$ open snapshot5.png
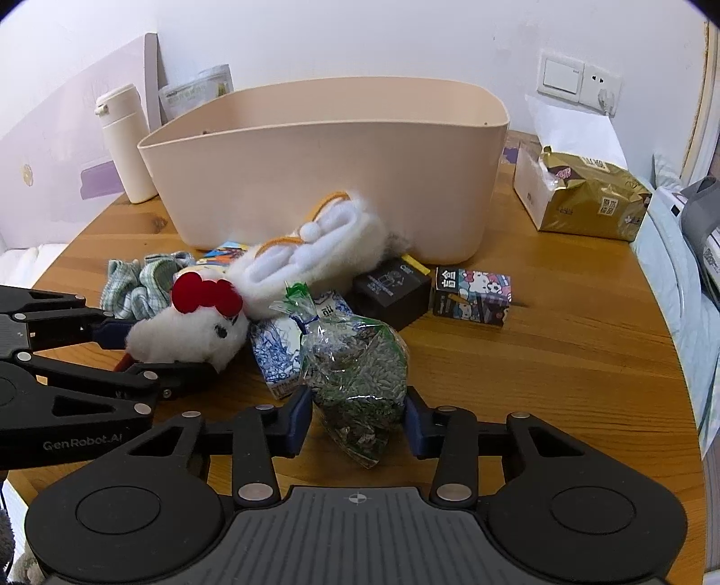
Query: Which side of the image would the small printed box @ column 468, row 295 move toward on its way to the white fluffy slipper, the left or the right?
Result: left
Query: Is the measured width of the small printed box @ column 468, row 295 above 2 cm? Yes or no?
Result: yes
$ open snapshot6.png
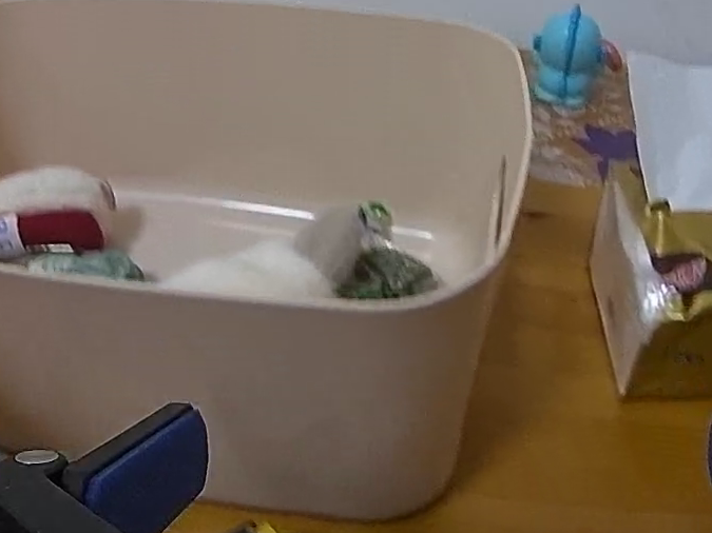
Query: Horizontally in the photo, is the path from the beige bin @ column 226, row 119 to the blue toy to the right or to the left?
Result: right
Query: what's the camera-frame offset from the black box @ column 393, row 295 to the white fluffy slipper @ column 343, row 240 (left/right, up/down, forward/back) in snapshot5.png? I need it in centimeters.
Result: left 2.9 cm; up 2.8 cm; back 1.8 cm
